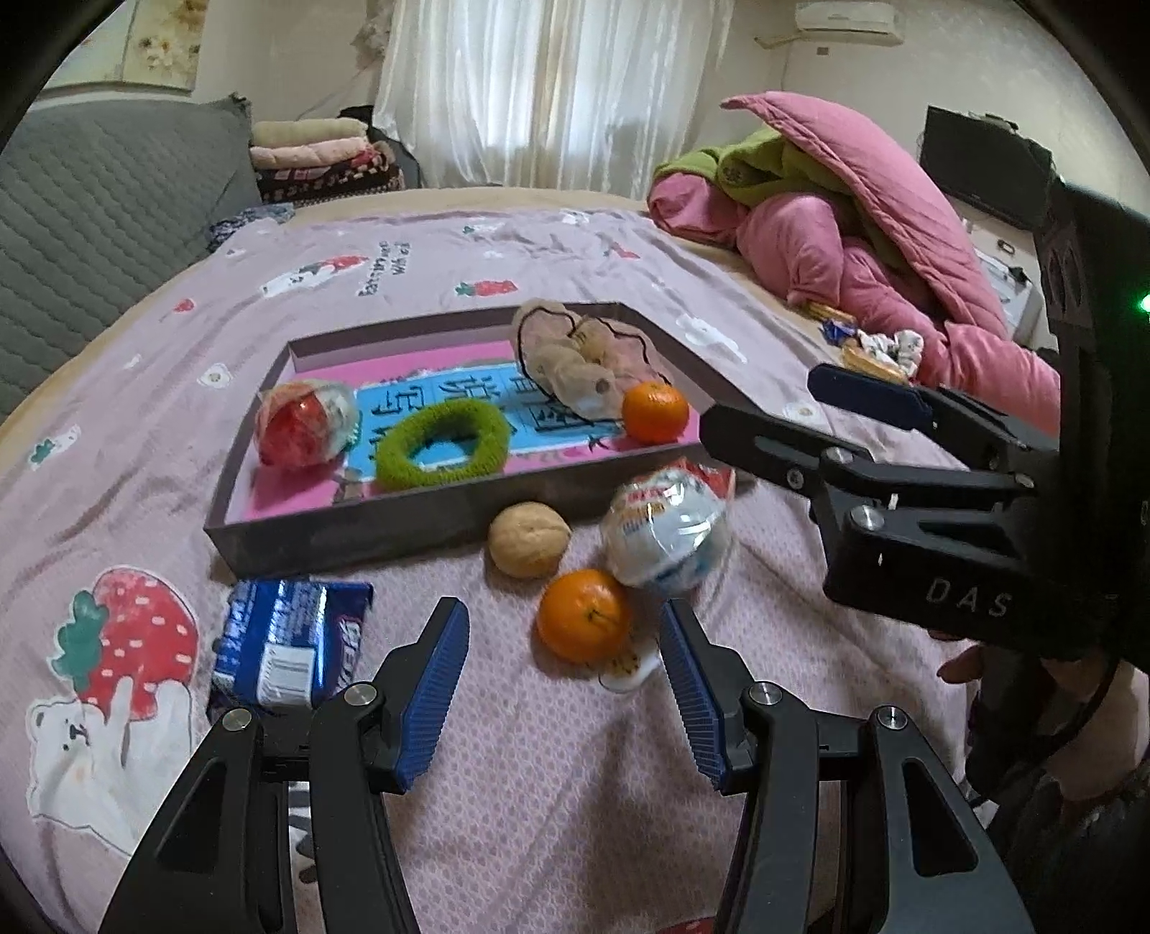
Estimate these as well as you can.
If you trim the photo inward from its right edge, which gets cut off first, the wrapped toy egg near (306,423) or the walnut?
the walnut
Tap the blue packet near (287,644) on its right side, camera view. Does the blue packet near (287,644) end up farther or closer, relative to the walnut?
farther
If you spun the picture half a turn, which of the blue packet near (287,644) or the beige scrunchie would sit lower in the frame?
the beige scrunchie
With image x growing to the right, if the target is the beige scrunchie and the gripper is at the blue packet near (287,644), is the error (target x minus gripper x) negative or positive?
positive
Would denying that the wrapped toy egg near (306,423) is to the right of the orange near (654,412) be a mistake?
no
